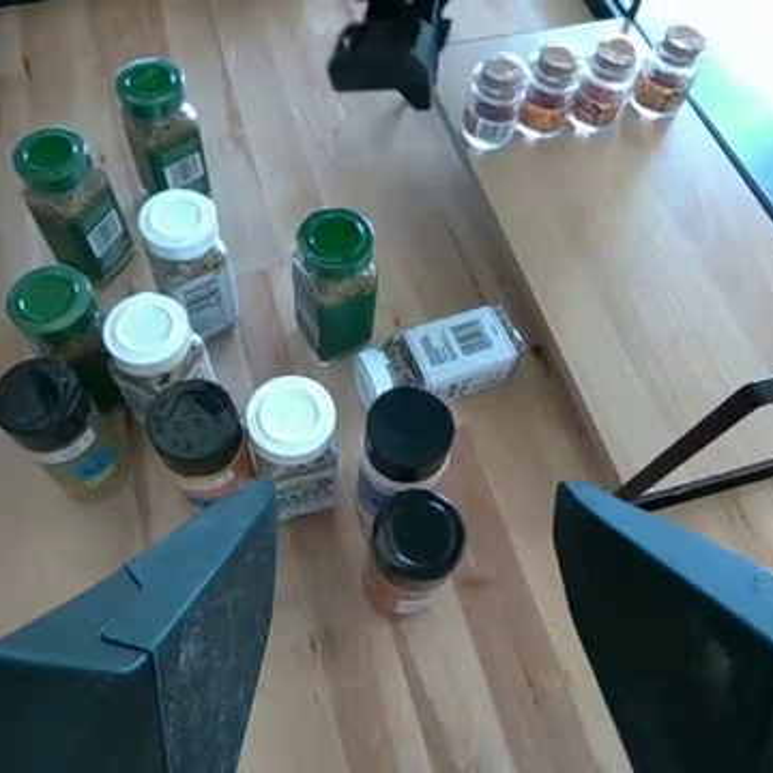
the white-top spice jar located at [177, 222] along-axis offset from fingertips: 31.3 cm
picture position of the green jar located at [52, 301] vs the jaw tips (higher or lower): higher
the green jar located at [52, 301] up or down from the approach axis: down
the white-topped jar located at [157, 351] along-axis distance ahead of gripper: 24.8 cm
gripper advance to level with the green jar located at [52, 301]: 26.9 cm
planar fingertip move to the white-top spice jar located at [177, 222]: left by 11.2 cm / up by 0.3 cm
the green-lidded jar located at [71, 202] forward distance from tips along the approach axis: 35.3 cm
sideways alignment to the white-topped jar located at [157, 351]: left by 11.2 cm
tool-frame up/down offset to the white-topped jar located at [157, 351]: down by 5.4 cm
